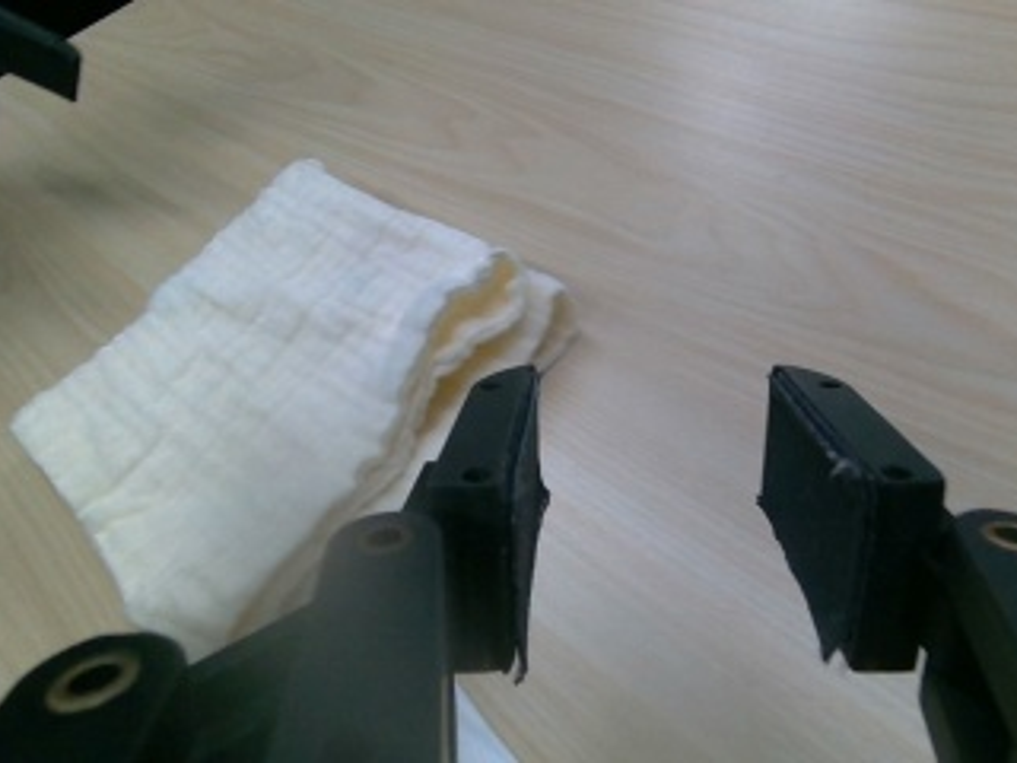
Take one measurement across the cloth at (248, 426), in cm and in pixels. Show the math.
Physical span: about 13.2 cm
Edges: (104, 557), (462, 233)
Span in pixels = sqrt((462 - 104)^2 + (557 - 233)^2) = 483 px
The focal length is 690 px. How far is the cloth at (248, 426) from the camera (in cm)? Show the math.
Depth = focal length * physical span / span in pixels = 690 * 13.2 / 483 = 18.9 cm
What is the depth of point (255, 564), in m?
0.170
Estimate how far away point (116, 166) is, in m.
0.351
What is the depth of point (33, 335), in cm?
28.1
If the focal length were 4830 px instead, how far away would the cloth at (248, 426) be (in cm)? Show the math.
Depth = focal length * physical span / span in pixels = 4830 * 13.2 / 483 = 132.0 cm
